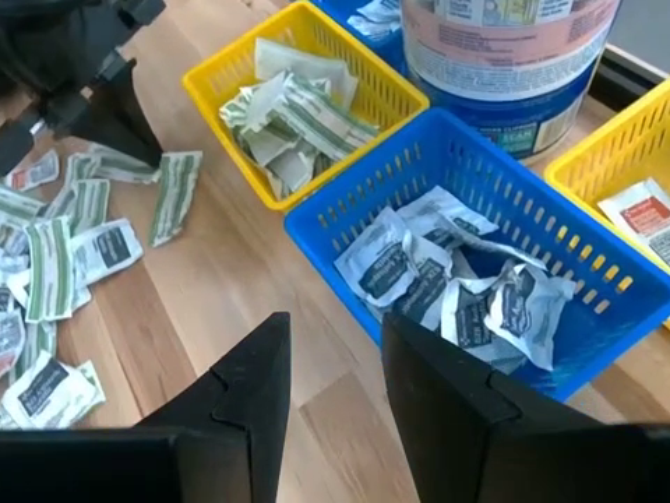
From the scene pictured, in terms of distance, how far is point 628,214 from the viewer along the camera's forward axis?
26.6cm

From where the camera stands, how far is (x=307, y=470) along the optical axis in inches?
9.59

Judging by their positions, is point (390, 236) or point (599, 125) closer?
point (390, 236)

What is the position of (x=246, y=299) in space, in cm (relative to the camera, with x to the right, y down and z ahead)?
(-5.9, 3.2, 29.6)

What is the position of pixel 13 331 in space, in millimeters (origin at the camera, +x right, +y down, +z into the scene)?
(-241, 60, 316)

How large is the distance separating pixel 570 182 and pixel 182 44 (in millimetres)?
375

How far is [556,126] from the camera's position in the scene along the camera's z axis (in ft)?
0.873

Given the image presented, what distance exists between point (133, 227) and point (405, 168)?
8.42 inches

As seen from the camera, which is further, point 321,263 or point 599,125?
point 599,125

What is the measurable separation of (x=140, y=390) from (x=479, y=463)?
27.1cm

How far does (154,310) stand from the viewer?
0.306 metres

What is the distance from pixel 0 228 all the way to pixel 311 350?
303 millimetres

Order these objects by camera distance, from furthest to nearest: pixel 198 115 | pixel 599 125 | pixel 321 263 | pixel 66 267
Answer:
pixel 198 115 → pixel 66 267 → pixel 599 125 → pixel 321 263

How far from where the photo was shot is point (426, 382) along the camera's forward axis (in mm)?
78

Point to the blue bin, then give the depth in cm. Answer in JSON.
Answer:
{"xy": [570, 222], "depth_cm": 22.3}

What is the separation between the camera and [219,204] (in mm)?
336

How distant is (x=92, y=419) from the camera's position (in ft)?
0.913

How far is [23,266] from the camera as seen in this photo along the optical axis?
33.9 cm
